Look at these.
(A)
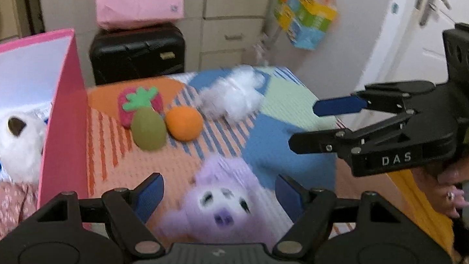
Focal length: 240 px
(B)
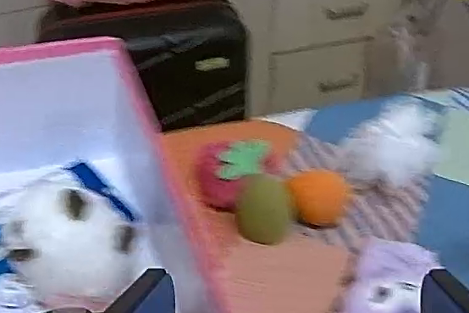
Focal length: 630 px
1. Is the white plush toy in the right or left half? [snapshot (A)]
Left.
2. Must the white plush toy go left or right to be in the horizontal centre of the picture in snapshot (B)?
Left.
